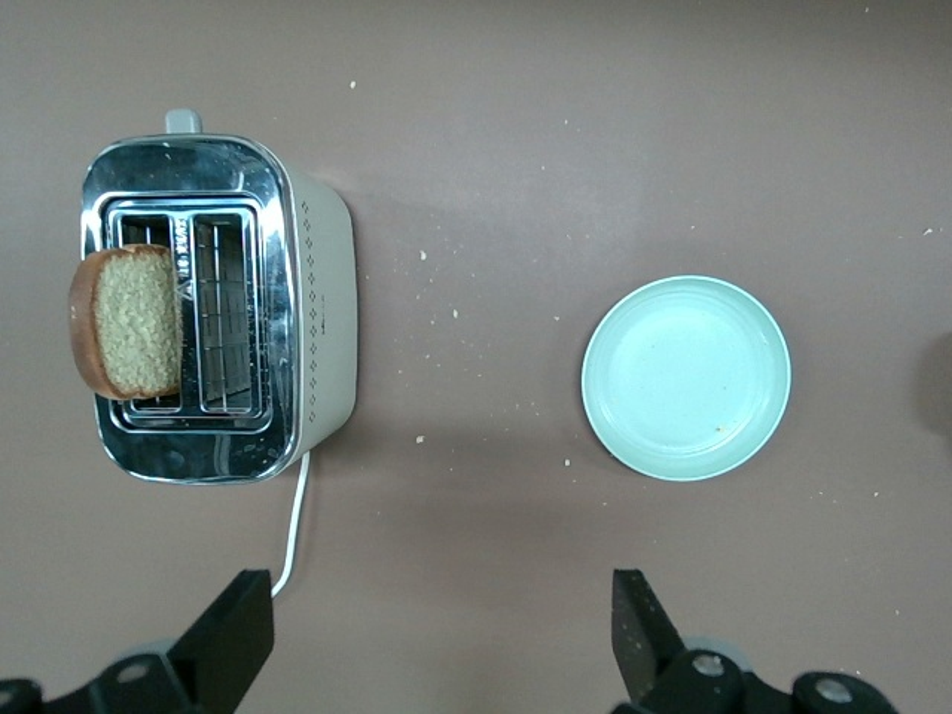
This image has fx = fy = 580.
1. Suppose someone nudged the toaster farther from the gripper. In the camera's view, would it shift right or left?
Left
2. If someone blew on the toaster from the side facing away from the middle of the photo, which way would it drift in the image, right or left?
Right
